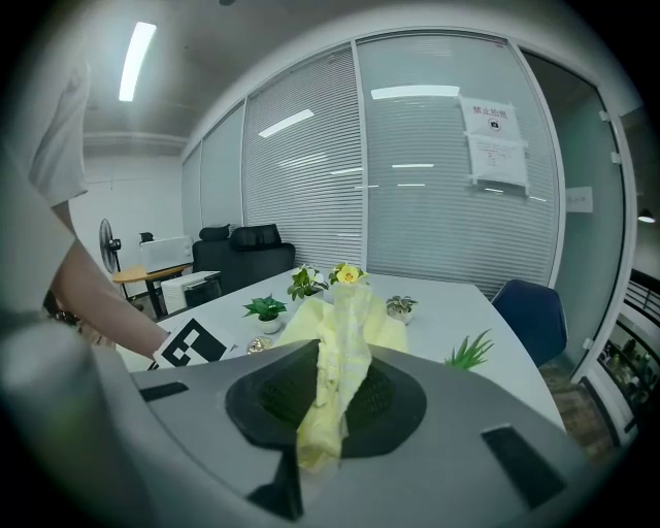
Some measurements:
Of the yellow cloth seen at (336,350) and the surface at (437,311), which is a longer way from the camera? surface at (437,311)
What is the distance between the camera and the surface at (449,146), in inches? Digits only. 21
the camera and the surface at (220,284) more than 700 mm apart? yes
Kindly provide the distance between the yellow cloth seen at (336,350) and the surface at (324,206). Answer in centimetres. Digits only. 90
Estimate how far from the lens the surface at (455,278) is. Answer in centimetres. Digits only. 65
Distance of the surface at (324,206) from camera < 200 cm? yes
